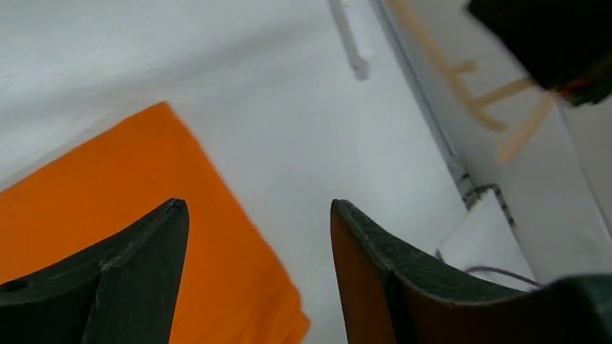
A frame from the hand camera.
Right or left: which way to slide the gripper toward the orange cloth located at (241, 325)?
left
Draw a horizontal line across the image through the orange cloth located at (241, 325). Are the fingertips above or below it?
above
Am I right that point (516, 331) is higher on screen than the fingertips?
no
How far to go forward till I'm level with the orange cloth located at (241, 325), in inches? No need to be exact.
about 2 in
